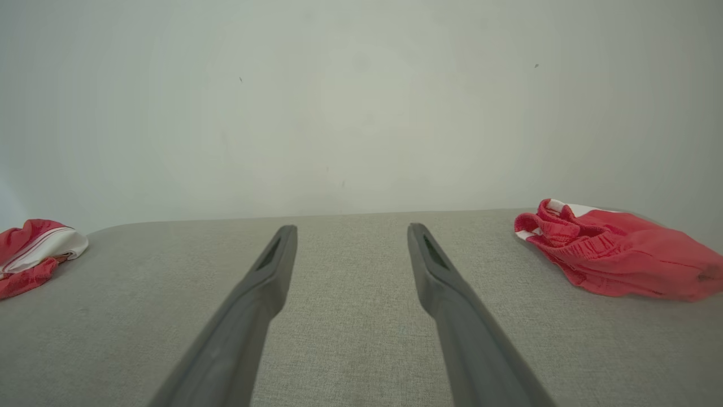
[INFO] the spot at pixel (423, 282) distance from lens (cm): 9.1
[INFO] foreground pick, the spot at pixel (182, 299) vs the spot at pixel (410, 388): spot at pixel (410, 388)
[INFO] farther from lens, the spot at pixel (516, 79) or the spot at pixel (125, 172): spot at pixel (125, 172)
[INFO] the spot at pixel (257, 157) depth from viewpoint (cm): 64.6
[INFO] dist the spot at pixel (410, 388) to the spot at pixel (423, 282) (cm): 14.7
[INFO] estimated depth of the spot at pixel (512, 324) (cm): 23.4
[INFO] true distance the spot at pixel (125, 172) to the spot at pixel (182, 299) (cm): 65.4
